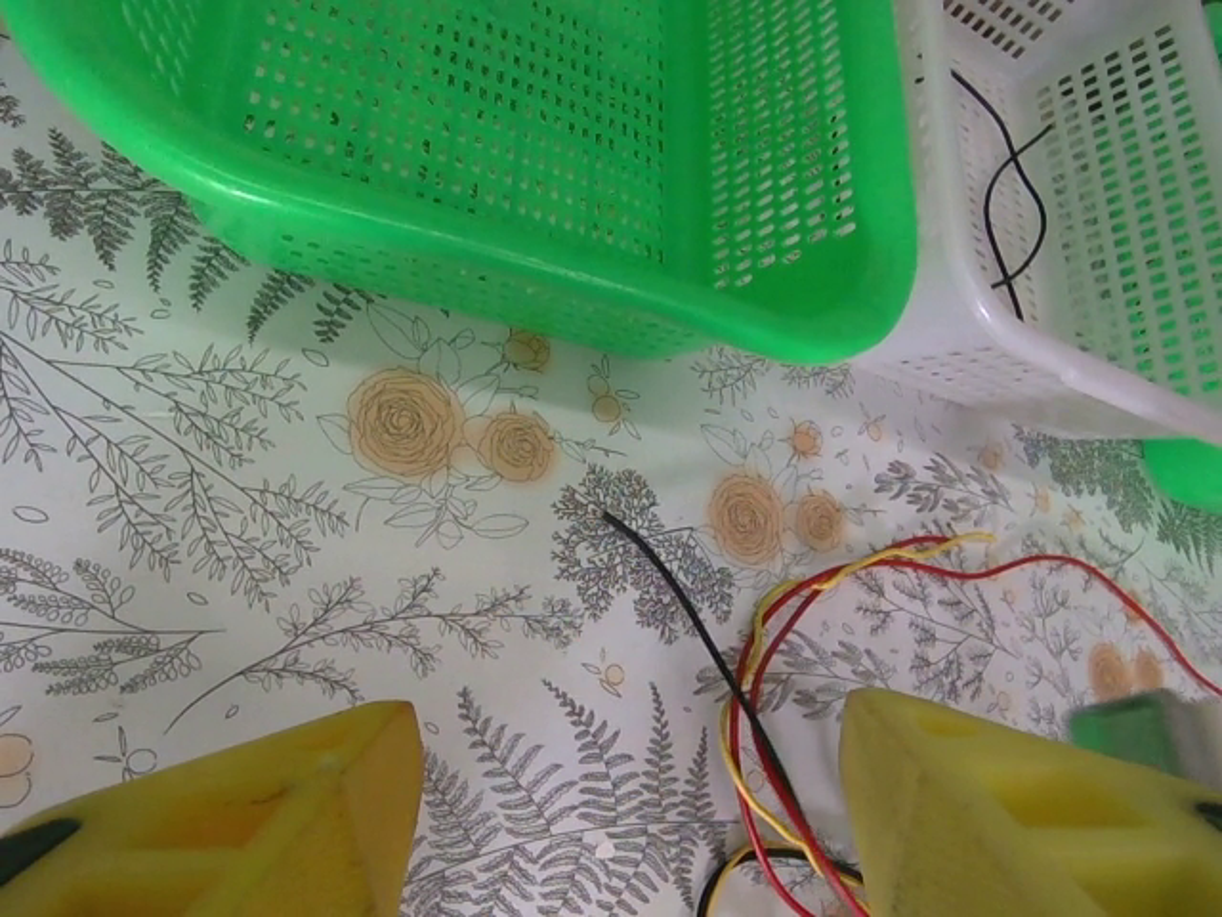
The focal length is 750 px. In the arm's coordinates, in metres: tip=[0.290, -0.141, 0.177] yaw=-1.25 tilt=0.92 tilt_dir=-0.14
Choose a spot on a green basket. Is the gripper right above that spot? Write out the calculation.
Green basket: at (631, 176)
Going straight down, the gripper lands at: (364, 728)
Error right in the image ≈ 0.090 m
Error up in the image ≈ 0.232 m
Image right, in the arm's axes = (cos(yaw), sin(yaw)) = (cos(-1.25), sin(-1.25)) = (0.315, -0.949)
Image up, in the arm's axes = (-sin(yaw), cos(yaw)) = (0.949, 0.315)
Move = error right × image right + error up × image up = 0.090 × (0.315, -0.949) + 0.232 × (0.949, 0.315) = (0.249, -0.012) m
Target = tip + move = (0.290, -0.141) + (0.249, -0.012) = (0.539, -0.153) m
Distance to move = √(0.249² + (-0.012)²) = 0.249 m
Lined up (within 0.02 m)? 0.249 ≥ 0.02, so no
